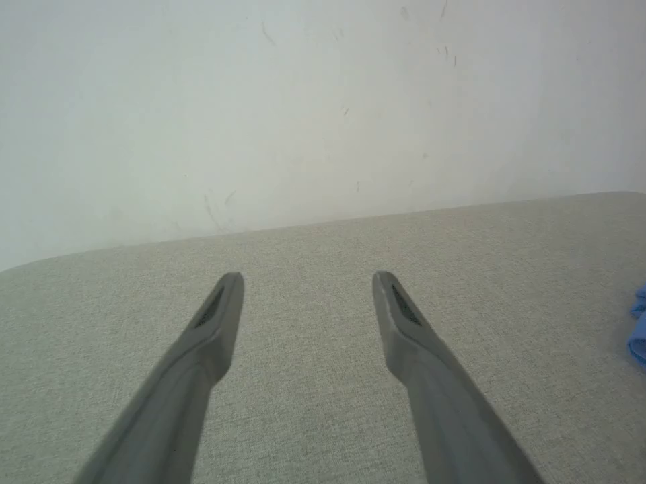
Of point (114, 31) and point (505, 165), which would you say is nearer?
point (114, 31)

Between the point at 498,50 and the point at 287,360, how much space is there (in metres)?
0.59

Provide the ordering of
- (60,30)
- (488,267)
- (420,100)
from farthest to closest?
(420,100)
(60,30)
(488,267)

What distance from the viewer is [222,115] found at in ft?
1.61

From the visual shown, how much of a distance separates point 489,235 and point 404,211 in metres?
0.27

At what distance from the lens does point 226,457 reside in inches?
7.44

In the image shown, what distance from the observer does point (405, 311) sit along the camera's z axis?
0.295 ft

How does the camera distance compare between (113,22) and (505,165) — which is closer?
(113,22)

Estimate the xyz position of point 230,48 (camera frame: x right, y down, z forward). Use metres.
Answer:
(-0.128, -0.268, 0.446)

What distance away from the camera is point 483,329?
264 mm

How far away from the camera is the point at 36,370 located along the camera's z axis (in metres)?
0.25

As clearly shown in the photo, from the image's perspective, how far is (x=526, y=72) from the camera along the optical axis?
22.46 inches

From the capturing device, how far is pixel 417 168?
0.62 meters

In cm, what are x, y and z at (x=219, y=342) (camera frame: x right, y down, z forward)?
(-2.4, 2.4, 7.8)

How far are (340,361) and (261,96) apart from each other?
40.6 centimetres

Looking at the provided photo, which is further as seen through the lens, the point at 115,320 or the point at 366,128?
the point at 366,128

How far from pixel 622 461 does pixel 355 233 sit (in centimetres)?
29.7

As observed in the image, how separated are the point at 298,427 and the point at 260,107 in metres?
0.44

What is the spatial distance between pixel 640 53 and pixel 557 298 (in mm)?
662

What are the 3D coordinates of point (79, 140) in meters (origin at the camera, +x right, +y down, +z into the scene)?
(-0.349, -0.145, 0.462)

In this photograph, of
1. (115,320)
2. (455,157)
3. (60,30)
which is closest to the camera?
(115,320)

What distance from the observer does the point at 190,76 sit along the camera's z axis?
453 mm

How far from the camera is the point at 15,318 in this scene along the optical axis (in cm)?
30.4
